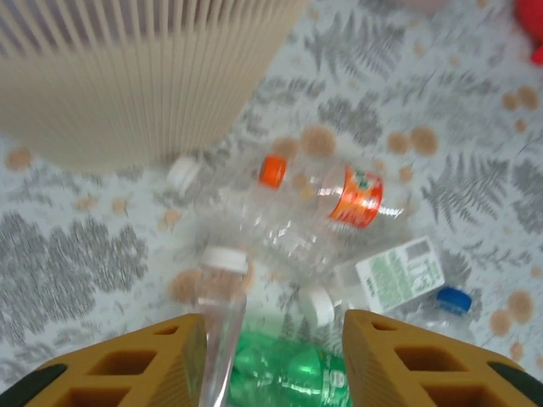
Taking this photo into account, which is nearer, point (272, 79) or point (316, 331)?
point (316, 331)

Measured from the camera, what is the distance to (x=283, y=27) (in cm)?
18.1

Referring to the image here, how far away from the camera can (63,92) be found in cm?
15.2

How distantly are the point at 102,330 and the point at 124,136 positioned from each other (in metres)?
0.171

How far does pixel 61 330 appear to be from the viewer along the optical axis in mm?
276

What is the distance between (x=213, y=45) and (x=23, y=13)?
0.076 meters

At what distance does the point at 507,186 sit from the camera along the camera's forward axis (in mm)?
447

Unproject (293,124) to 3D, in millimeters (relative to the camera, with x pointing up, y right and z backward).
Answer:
(89, 28, -374)

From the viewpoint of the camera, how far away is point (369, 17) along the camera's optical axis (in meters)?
0.436

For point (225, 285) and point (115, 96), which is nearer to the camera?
point (115, 96)

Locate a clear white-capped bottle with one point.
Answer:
[219,298]

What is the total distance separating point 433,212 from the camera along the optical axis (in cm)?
40.4

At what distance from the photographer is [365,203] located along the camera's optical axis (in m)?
0.314

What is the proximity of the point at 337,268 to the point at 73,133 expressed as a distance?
0.803ft

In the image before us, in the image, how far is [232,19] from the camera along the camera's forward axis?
146mm

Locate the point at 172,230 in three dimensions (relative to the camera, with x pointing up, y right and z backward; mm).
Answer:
(-25, -90, -317)

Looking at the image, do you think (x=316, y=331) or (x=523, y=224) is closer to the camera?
(x=316, y=331)

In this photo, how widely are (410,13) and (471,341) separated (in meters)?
0.431
